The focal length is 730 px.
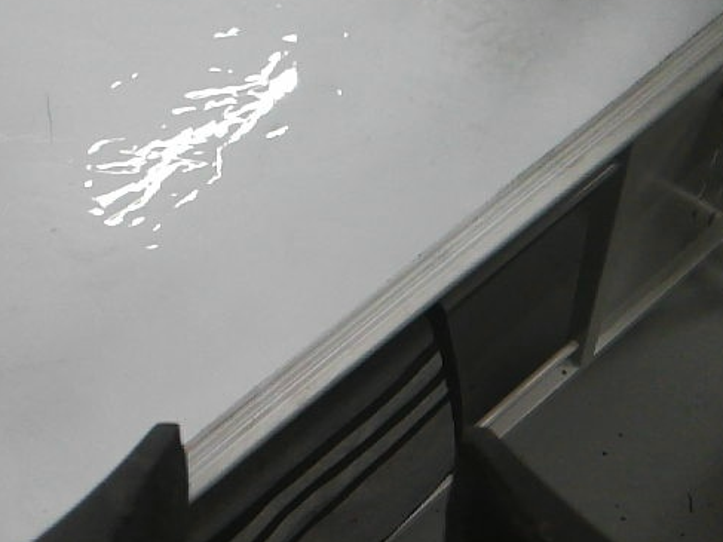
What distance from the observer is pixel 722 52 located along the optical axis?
0.35m

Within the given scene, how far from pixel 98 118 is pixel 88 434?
113mm

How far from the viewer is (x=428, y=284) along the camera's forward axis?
31.2 centimetres

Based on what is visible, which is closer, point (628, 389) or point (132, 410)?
point (132, 410)

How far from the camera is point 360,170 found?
0.29 meters

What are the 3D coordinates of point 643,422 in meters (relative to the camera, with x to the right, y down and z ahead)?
(0.411, 0.222, 1.107)

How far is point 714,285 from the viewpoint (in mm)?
1209

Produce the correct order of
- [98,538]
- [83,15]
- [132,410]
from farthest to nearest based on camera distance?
[132,410], [83,15], [98,538]

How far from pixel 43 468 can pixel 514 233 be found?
0.690 feet

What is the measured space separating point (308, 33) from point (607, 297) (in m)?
0.45

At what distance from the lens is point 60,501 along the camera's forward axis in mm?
261

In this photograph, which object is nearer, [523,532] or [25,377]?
[523,532]

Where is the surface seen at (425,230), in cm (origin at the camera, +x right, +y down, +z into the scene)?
(2.7, -1.7, 31.1)

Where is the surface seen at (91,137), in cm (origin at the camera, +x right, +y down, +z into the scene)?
(-9.3, -4.6, 24.7)

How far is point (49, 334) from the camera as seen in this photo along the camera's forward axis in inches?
9.83

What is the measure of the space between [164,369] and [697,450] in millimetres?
995

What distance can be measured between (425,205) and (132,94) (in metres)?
0.13

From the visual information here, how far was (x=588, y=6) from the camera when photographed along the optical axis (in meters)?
0.33

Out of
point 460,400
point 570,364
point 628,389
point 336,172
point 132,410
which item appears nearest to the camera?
point 132,410

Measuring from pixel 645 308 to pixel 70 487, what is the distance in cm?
61.1

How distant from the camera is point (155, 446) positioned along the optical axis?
0.328 ft

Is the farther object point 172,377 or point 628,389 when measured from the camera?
point 628,389

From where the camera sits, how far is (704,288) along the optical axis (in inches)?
47.61
